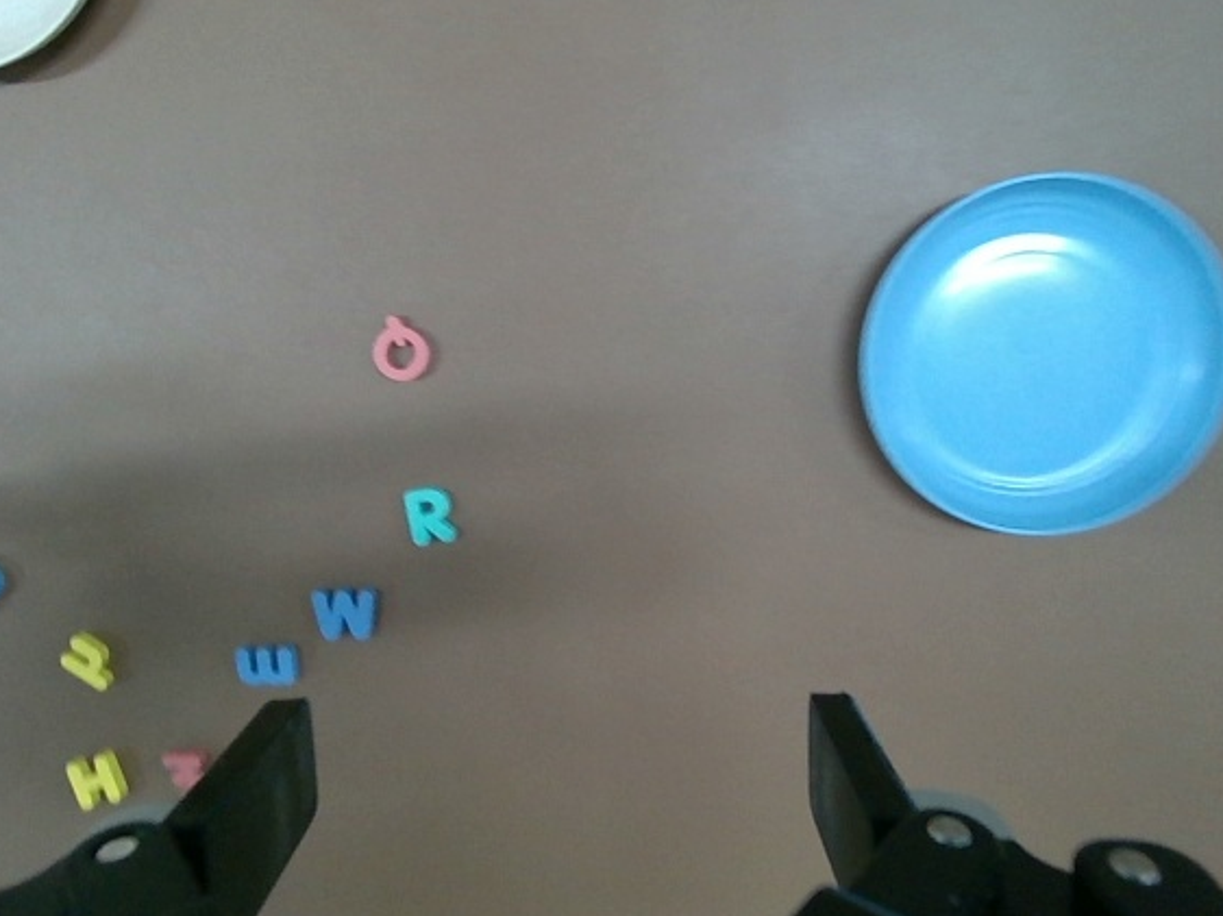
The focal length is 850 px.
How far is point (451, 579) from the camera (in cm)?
52.1
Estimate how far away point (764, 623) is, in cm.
50.9
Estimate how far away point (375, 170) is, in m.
0.489
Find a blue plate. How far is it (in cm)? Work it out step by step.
Location: (1052, 344)
Endpoints: (1051, 175), (1051, 534)
Size in pixels = 534 − 175 = 359 px
Actual size ≈ 19.7 cm
Depth = focal length × actual size ÷ size in pixels = 850 × 19.7 ÷ 359 = 46.6 cm
